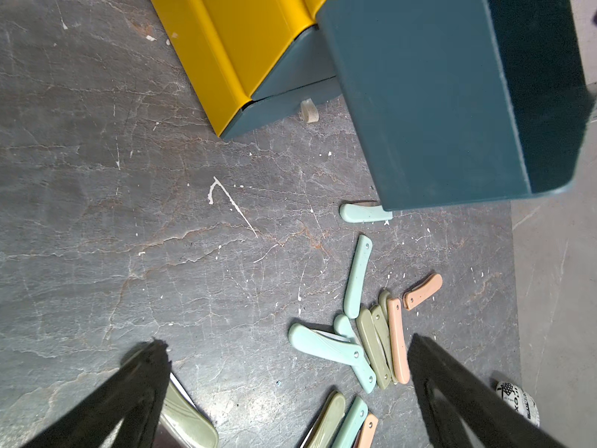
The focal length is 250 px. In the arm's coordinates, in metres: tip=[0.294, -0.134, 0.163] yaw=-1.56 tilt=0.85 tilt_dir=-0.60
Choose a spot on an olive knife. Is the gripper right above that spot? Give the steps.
Olive knife: pixel (190, 419)
Spot straight below the gripper: (196, 307)
Offset right in the picture ≈ -0.002 m
Offset up in the picture ≈ -0.078 m
Picture right, in the arm's axes = (cos(yaw), sin(yaw)) = (cos(-1.56), sin(-1.56)) = (0.011, -1.000)
Picture up, in the arm's axes = (-sin(yaw), cos(yaw)) = (1.000, 0.011)
Move = offset right × picture right + offset up × picture up = -0.002 × (0.011, -1.000) + (-0.078) × (1.000, 0.011) = (-0.078, 0.001) m
Goal = tip + move = (0.294, -0.134) + (-0.078, 0.001) = (0.216, -0.133) m
Distance to move = √((-0.078)² + 0.001²) = 0.078 m
Lined up (within 0.02 m)? 0.078 ≥ 0.02, so no
